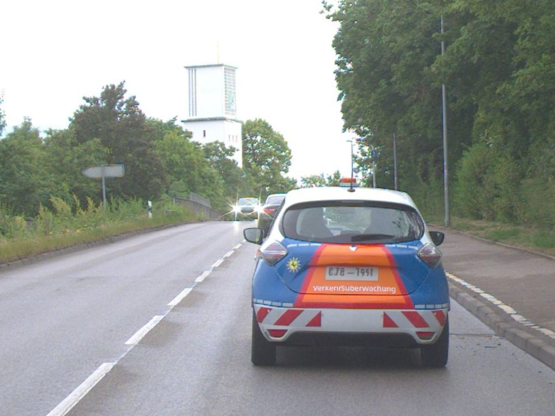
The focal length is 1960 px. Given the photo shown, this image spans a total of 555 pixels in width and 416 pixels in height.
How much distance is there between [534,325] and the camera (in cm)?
2150

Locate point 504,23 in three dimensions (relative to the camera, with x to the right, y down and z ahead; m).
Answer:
(6.25, -5.05, 53.99)

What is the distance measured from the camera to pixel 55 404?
14029mm

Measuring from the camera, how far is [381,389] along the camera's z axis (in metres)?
15.4

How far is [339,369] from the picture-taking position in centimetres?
1658

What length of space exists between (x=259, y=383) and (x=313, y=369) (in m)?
1.08

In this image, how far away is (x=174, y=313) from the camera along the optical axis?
23877 mm

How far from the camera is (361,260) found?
15918 millimetres

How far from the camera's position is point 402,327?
623 inches

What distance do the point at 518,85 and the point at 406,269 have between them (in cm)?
4034

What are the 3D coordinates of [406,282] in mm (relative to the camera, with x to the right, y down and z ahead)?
(1048, 604, 15879)

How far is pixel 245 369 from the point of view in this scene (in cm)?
1667

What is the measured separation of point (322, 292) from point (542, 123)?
45.0 m

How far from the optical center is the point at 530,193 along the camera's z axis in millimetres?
57119

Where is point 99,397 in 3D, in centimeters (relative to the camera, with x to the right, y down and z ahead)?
(-131, 139, 1451)

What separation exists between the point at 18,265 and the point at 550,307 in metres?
14.5

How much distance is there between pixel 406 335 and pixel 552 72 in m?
33.4

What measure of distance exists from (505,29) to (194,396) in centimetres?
4077
